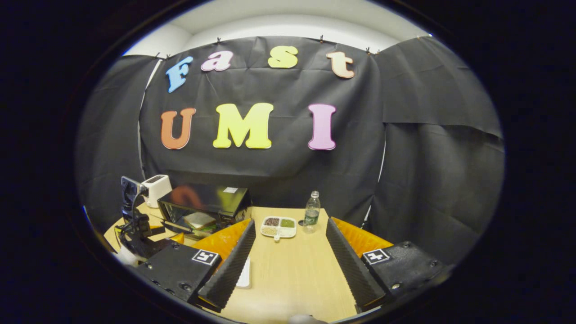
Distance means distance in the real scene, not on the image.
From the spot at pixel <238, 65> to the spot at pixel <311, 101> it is 20 inches.
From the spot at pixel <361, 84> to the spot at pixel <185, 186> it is 44 inches.
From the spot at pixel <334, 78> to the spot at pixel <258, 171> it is 29 inches.
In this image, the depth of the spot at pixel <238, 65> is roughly 25 inches.
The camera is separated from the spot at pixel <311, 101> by 27 inches.
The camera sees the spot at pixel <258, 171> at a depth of 29 inches.
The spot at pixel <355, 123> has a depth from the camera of 28 inches.
